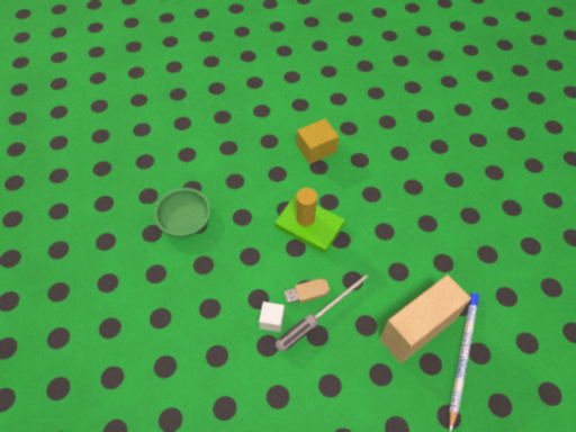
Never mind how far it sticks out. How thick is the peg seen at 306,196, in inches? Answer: 0.8 inches.
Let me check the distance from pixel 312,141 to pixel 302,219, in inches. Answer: 4.0 inches.
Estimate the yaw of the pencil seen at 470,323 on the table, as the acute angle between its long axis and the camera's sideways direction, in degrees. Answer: 71°.
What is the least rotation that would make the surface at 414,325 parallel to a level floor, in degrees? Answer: 0°.
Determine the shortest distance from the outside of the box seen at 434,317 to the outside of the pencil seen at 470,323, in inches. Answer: 0.4 inches.
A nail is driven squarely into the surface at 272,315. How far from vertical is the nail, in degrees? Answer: 0°.
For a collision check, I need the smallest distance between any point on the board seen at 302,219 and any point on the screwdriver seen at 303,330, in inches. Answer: 1.8 inches.
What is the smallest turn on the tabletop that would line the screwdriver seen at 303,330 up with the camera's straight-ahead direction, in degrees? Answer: 50°.
